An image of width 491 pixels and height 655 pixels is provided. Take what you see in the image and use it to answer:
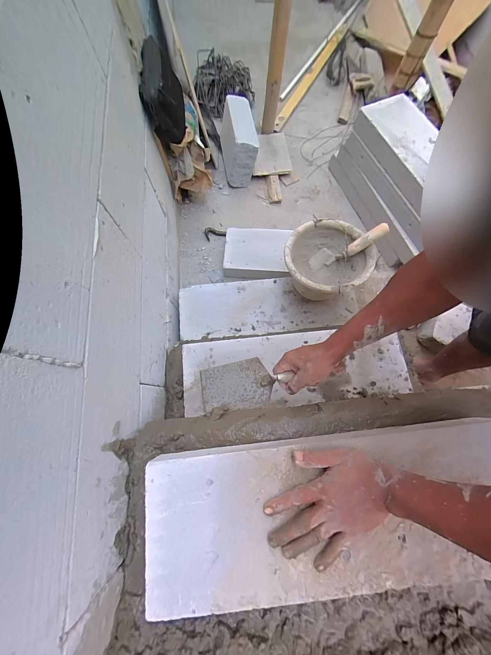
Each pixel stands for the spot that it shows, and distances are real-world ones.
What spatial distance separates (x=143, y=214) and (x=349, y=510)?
2.642ft

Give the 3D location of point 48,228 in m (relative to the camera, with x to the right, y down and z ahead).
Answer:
(-0.260, -0.131, 0.336)

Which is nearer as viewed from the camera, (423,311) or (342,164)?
(423,311)

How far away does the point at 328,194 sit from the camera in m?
1.279

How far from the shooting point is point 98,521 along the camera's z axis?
14.76 inches

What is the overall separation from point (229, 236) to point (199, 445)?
0.871 m

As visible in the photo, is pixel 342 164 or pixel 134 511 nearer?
pixel 134 511

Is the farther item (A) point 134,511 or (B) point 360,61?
(B) point 360,61

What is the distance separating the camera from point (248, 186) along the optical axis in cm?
128.7

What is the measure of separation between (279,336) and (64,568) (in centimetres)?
58.2

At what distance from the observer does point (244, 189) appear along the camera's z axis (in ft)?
4.225

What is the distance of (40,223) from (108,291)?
0.161m

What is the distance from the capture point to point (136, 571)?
43.5 cm

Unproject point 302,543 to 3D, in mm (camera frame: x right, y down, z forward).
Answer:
(82, 308, 364)

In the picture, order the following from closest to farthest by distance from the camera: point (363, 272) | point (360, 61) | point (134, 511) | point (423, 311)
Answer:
1. point (423, 311)
2. point (134, 511)
3. point (363, 272)
4. point (360, 61)

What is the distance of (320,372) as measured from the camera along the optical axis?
0.464 meters

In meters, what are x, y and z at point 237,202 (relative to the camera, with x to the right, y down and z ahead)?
(-0.042, -0.615, 1.260)

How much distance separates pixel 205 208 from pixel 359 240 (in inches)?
31.30

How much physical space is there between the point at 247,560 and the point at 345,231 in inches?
33.51

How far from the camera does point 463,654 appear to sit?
1.180ft

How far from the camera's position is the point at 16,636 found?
0.779 ft

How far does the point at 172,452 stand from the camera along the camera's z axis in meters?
0.486

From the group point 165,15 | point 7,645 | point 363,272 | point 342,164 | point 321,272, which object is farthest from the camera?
point 165,15
